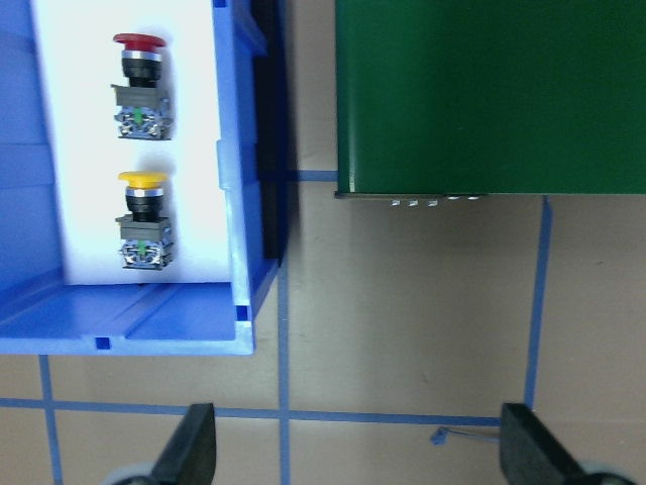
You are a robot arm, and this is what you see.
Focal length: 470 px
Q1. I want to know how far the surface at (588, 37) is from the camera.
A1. 333 millimetres.

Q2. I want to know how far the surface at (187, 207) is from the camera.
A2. 401 millimetres.

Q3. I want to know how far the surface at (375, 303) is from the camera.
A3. 447 millimetres.

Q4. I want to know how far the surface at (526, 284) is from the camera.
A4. 439 millimetres.

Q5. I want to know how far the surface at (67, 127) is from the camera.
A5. 393 millimetres.

